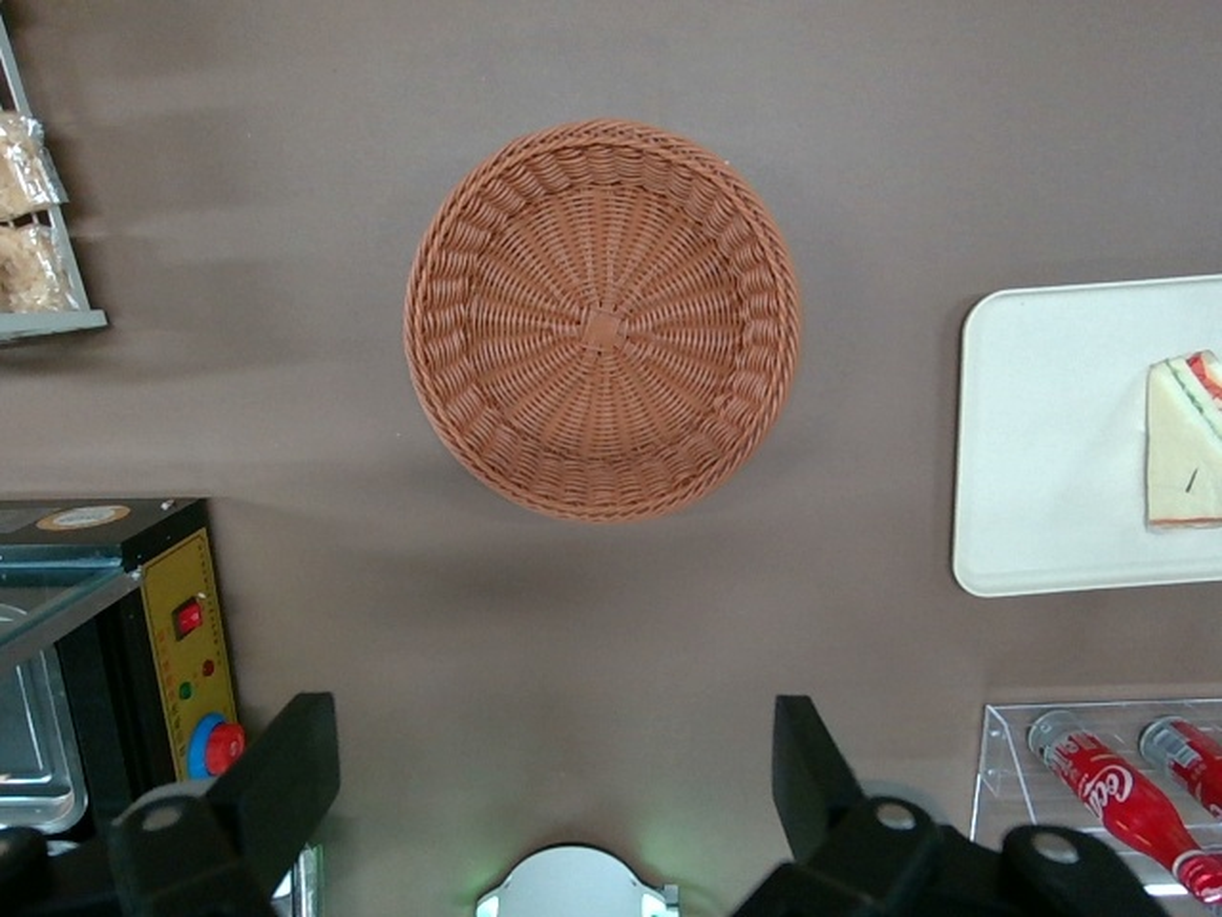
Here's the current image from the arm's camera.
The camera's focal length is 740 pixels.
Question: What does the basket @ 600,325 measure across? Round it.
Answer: 29 centimeters.

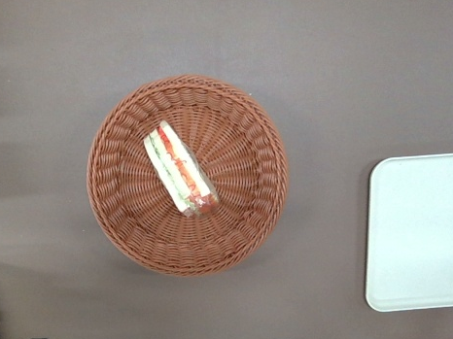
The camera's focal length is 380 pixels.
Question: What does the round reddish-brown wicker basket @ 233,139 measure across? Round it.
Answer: 29 centimeters.

